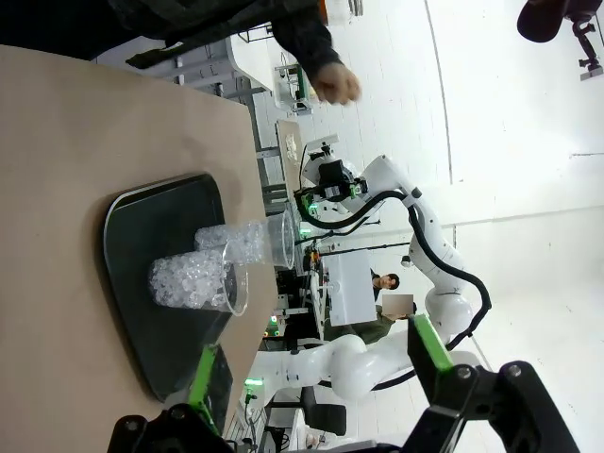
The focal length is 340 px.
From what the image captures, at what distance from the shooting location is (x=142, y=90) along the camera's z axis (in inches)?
15.42

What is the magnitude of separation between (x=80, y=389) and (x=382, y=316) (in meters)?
2.790

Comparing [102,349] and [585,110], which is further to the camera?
[585,110]

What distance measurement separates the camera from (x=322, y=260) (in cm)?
291.5

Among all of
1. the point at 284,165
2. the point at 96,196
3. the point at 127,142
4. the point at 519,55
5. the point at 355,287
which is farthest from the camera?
the point at 519,55

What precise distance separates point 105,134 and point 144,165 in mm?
84

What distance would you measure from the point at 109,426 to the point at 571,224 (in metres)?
4.749

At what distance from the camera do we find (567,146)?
3.158 m

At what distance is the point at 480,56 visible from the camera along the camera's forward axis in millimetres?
3022

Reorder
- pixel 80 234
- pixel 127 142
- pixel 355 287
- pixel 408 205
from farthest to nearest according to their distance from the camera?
pixel 355 287 > pixel 408 205 > pixel 127 142 > pixel 80 234

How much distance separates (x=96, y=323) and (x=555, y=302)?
4.540m

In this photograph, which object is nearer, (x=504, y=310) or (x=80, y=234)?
(x=80, y=234)

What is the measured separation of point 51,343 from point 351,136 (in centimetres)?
353.8

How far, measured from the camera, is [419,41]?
306.7cm

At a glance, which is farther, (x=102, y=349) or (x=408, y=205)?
(x=408, y=205)

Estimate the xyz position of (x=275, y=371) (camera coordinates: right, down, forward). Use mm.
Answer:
(-78, 392, 908)

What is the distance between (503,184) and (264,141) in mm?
2810

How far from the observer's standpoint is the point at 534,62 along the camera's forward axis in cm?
292.5

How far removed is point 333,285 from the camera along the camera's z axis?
8.749 ft

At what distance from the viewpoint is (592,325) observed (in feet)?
8.938

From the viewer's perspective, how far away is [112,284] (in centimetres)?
29.7

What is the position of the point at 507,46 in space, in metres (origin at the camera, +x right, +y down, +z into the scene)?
(2.279, -2.067, 2.927)

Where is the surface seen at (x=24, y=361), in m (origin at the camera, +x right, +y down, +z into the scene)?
(-0.212, 0.099, 0.183)
